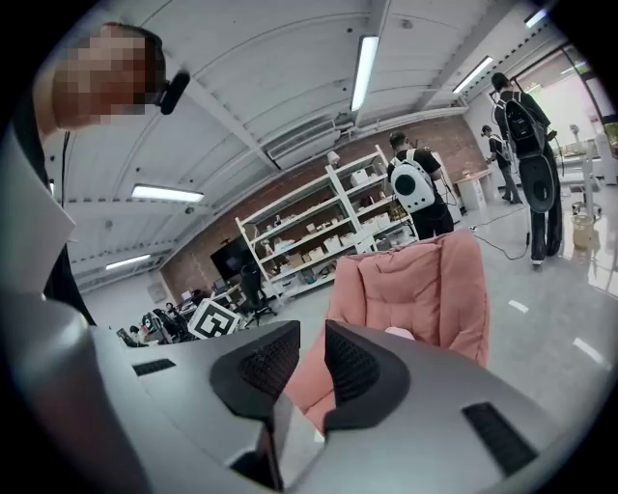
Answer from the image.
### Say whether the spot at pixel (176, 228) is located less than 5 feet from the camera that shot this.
No

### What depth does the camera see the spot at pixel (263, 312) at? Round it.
Around 10 feet

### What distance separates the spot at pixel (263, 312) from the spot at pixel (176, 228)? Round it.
Around 11 feet

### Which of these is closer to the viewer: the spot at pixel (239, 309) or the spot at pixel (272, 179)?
The spot at pixel (239, 309)

